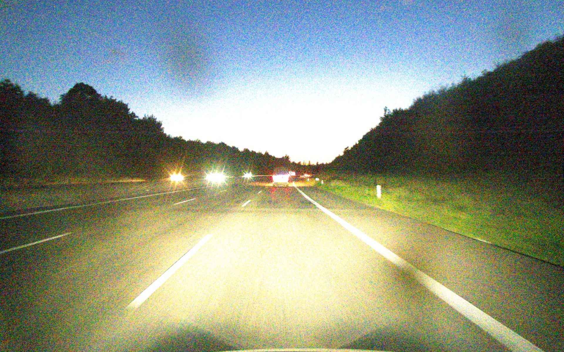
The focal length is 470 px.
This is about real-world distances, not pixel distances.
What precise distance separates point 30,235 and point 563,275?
11.1 m

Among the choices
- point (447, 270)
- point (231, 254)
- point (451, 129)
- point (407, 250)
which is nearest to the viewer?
point (447, 270)

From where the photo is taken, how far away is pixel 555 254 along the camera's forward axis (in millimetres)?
9270

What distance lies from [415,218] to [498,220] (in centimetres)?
372

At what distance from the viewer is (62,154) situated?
71918 millimetres

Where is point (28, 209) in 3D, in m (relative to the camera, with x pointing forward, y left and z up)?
(18.63, 10.12, -1.34)

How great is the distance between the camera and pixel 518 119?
90.6ft

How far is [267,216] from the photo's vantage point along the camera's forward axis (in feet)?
55.2

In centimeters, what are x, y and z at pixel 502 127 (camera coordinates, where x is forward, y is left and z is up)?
(2925, -1329, 270)

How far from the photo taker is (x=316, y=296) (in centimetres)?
593

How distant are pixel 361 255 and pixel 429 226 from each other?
232 inches

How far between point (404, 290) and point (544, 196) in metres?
10.5

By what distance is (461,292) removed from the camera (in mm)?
6196

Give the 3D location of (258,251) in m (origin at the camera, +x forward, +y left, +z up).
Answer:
(9.26, 0.56, -1.46)

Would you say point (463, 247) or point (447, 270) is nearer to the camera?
point (447, 270)

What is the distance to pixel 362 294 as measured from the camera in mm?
6069

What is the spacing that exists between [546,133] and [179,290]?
74.7ft

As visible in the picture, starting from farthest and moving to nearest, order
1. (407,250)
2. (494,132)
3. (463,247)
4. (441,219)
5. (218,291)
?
(494,132) → (441,219) → (463,247) → (407,250) → (218,291)

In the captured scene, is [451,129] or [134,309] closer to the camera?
[134,309]

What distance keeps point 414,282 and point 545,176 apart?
1380 cm

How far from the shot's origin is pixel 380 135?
243 ft

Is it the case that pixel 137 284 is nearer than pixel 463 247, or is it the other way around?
pixel 137 284

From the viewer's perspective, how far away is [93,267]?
749 cm
